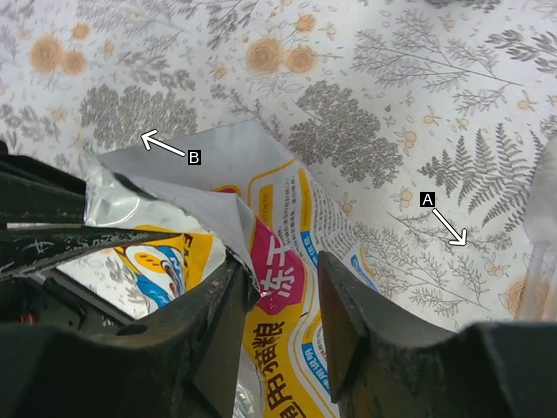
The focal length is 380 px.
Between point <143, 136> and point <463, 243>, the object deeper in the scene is point <143, 136>.
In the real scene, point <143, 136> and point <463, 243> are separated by 368 mm, point to point.
